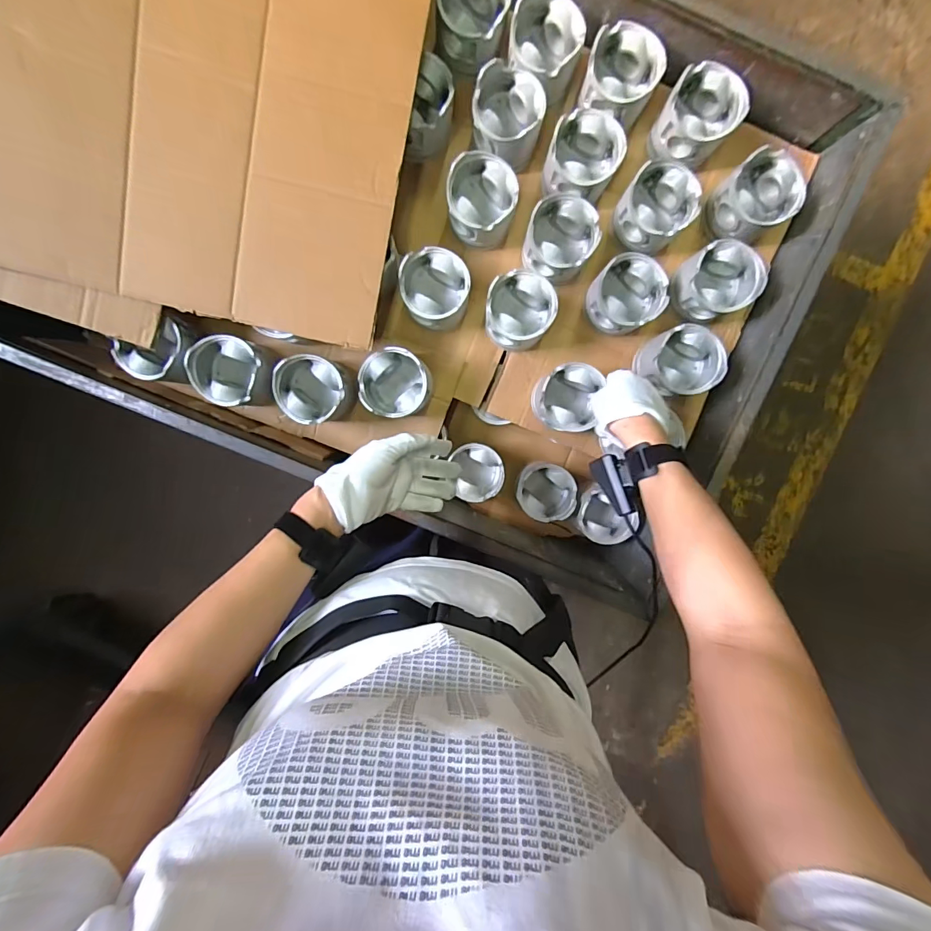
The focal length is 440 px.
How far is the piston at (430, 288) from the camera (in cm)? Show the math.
Edge pixels: (434, 246), (434, 330)
Physical size ≈ 11.8 cm
Size in pixels = 330 - 246 = 84 px
Depth = focal length × physical size / size in pixels = 440 × 11.8 / 84 = 61.8 cm
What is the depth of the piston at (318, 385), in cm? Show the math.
Edge pixels: (271, 388), (354, 388)
Physical size ≈ 12.0 cm
Size in pixels = 354 - 271 = 83 px
Depth = focal length × physical size / size in pixels = 440 × 12.0 / 83 = 63.6 cm
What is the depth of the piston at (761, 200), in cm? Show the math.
Edge pixels: (711, 238), (796, 161)
Physical size ≈ 15.6 cm
Size in pixels = √((796 - 711)² + (238 - 161)²) = 115 px
Depth = focal length × physical size / size in pixels = 440 × 15.6 / 115 = 59.7 cm
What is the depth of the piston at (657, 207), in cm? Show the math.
Edge pixels: (691, 171), (620, 242)
Physical size ≈ 13.9 cm
Size in pixels = √((691 - 620)² + (242 - 171)²) = 100 px
Depth = focal length × physical size / size in pixels = 440 × 13.9 / 100 = 61.2 cm
